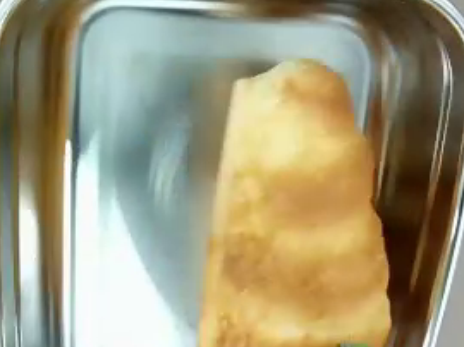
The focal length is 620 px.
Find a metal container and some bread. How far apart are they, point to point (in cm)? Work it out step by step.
Metal container: pixel (117, 50), depth ≈ 19.3 cm
Bread: pixel (296, 256), depth ≈ 15.7 cm
Offset across the image ≈ 7.7 cm
Depth offset = 19.3 - 15.7 = 3.6 cm
Total distance = sqrt(offset across the image^2 + depth offset^2) = sqrt(7.7^2 + 3.6^2) = 8.5 cm
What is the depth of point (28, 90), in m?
0.171
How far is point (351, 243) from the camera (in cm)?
15.8
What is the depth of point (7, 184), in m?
0.167
